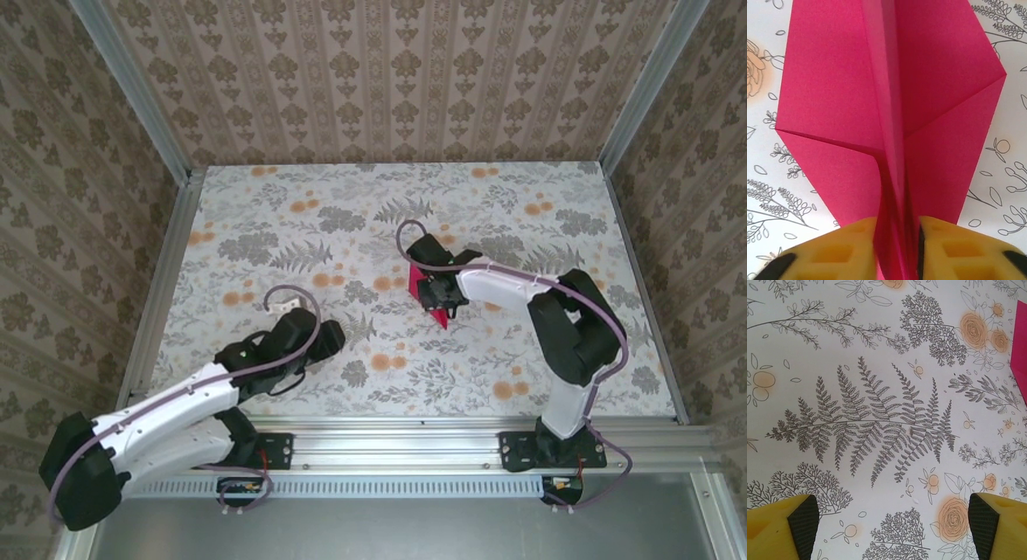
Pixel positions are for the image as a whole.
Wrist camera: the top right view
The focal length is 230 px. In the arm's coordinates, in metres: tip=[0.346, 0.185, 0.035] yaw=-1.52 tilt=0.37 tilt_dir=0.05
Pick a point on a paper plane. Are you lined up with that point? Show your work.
Paper plane: at (894, 105)
Going straight down, the gripper lands at: (898, 223)
Offset right in the image ≈ 0.000 m
Offset up in the image ≈ 0.050 m
Image right, in the arm's axes = (cos(yaw), sin(yaw)) = (cos(-1.52), sin(-1.52)) = (0.051, -0.999)
Image up, in the arm's axes = (-sin(yaw), cos(yaw)) = (0.999, 0.051)
Move = offset right * image right + offset up * image up = 0.000 * (0.051, -0.999) + 0.050 * (0.999, 0.051) = (0.050, 0.003) m
Goal = tip + move = (0.346, 0.185) + (0.050, 0.003) = (0.396, 0.188) m
Distance to move = sqrt(0.050^2 + 0.003^2) = 0.050 m
Lined up (within 0.02 m)? 0.050 >= 0.02, so no
